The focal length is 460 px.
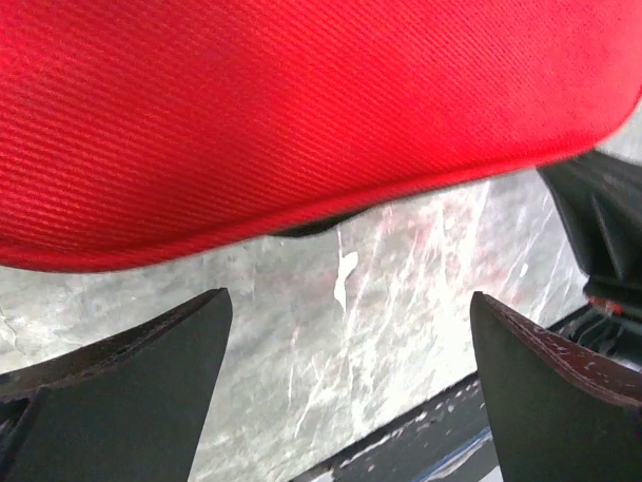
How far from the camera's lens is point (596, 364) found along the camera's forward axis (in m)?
0.082

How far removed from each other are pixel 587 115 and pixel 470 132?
61mm

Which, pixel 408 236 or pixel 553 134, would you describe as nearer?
pixel 553 134

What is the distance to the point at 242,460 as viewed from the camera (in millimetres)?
253

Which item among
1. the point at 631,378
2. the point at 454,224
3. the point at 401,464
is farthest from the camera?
the point at 401,464

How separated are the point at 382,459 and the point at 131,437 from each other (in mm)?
266

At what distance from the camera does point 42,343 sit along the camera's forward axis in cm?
18.5

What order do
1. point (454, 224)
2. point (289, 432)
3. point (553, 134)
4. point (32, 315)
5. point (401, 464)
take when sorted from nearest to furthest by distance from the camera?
point (553, 134) < point (32, 315) < point (289, 432) < point (454, 224) < point (401, 464)

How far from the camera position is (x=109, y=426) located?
0.085m

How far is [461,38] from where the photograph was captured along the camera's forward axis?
0.122 m

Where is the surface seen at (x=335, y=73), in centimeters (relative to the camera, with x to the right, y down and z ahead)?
(0.4, -4.1, 11.1)

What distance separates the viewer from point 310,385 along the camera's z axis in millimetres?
264

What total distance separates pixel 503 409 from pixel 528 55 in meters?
0.105

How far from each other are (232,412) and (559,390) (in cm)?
19.6

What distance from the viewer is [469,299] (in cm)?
32.1

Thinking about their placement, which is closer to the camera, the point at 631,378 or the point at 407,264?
the point at 631,378

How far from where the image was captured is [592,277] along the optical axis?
22.3cm

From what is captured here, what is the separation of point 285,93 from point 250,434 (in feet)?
0.659

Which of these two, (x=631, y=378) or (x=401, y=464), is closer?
(x=631, y=378)

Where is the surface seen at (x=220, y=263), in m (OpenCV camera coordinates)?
(-0.045, 0.010, 0.214)

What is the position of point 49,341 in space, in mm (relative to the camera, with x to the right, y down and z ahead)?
(-104, 39, 186)

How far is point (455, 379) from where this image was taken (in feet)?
1.120

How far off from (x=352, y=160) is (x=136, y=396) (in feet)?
0.244
